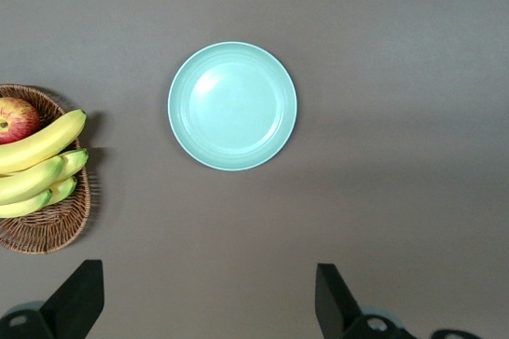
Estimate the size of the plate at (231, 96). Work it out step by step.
Real size ≈ 19.8 cm
Edges: (168, 106), (296, 106)
Apparent size = 296 - 168 = 128 px
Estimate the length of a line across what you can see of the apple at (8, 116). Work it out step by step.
Real size ≈ 6.5 cm
Edges: (3, 97), (15, 140)
Apparent size = √((15 - 3)² + (140 - 97)²) = 45 px
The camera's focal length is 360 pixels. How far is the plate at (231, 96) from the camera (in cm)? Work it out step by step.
Distance from the camera = focal length · real size / apparent size = 360 · 19.8 / 128 = 55.7 cm
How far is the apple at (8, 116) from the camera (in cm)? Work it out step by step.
Distance from the camera = focal length · real size / apparent size = 360 · 6.5 / 45 = 52.0 cm
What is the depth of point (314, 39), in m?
0.559
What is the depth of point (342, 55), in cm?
56.3
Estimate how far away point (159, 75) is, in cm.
57.2
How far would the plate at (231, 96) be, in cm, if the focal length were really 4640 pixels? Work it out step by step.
Distance from the camera = focal length · real size / apparent size = 4640 · 19.8 / 128 = 717.8 cm
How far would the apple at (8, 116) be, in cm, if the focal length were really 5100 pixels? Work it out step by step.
Distance from the camera = focal length · real size / apparent size = 5100 · 6.5 / 45 = 736.7 cm
